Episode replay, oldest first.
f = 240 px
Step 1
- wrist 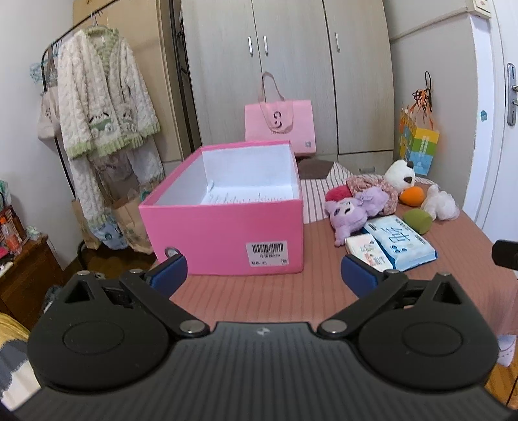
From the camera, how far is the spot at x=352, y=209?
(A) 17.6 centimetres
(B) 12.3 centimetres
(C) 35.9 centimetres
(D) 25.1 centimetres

C

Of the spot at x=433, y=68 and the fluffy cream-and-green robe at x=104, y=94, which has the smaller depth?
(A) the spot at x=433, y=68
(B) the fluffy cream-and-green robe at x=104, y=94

A

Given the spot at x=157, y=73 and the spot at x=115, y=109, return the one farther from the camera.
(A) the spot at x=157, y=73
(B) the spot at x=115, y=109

A

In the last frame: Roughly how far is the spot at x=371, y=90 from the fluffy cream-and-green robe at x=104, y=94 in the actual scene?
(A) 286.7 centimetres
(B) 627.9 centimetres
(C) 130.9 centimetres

C

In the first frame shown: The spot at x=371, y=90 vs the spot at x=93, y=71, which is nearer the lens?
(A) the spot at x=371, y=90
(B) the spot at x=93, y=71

B

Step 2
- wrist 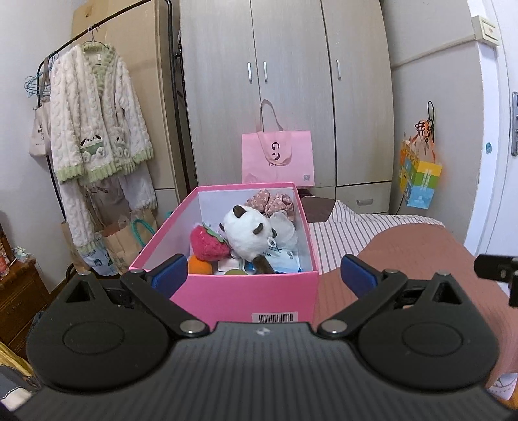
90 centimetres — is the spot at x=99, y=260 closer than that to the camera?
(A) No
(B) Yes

A

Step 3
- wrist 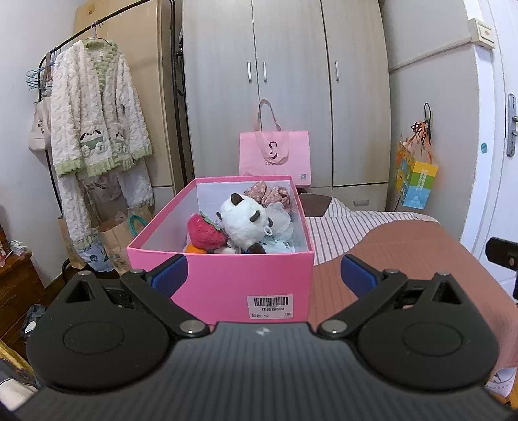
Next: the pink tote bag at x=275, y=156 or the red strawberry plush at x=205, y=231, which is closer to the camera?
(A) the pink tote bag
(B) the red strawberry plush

B

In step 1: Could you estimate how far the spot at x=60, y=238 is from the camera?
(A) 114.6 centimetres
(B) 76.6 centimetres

A

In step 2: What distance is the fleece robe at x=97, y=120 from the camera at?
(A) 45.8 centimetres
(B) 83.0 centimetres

B

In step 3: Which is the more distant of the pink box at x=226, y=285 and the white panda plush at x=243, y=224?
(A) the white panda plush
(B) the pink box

A

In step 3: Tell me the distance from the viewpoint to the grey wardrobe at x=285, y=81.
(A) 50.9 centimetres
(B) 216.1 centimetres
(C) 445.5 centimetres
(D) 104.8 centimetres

D

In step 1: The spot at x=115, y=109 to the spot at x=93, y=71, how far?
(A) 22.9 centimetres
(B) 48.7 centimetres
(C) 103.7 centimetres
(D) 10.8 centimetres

A

